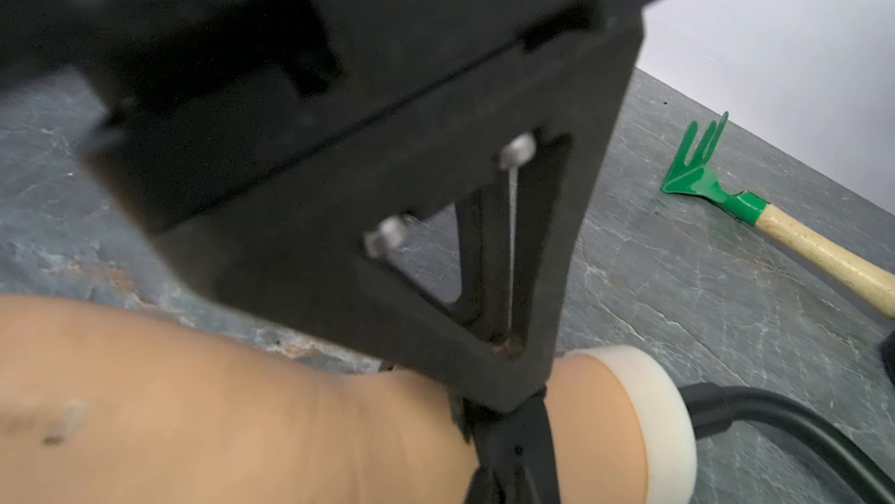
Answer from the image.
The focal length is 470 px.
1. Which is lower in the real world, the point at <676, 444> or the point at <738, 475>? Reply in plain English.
The point at <738, 475> is lower.
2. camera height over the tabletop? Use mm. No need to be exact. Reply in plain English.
The camera is at 144 mm.
